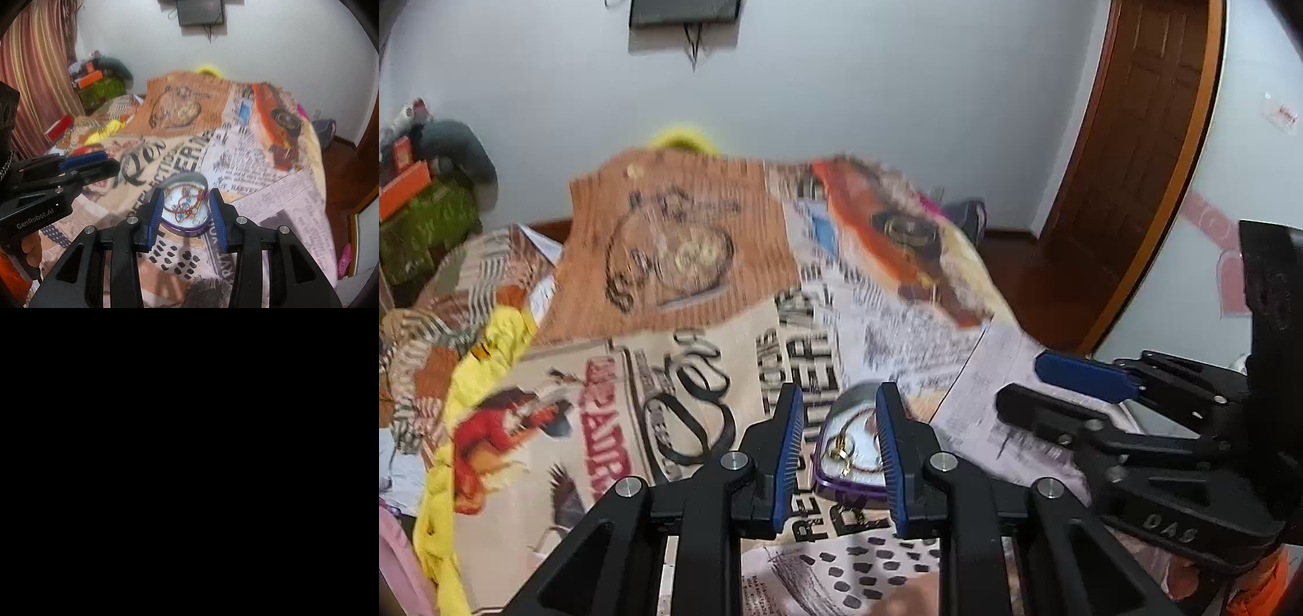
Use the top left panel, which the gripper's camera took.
Input: Does the camera see the heart-shaped jewelry tin seen at (187, 208) at a greater distance than the spot at pixel (88, 79)? True or false?
Output: False.
Input: How far away does the spot at pixel (270, 198) sit from the point where this was shot?
Output: 20.9 cm.
Input: Would you say the bed seen at (260, 165) lies more than 10 cm from where the camera is? True or false?
Output: True.
Input: So how far away from us is the spot at pixel (272, 92) in this picture?
Output: 53.8 cm.
Input: From this vantage point, how far off is the spot at pixel (206, 156)?
Output: 28.9 cm.
Input: Which is nearer in depth, the spot at pixel (217, 116) or the spot at pixel (124, 125)?
Output: The spot at pixel (217, 116).
Input: Looking at this photo, what's the depth of the spot at pixel (206, 206)?
Output: 19.1 cm.
Input: Say how far the heart-shaped jewelry tin seen at (187, 208) is from the spot at pixel (270, 198).
Output: 14.1 cm.
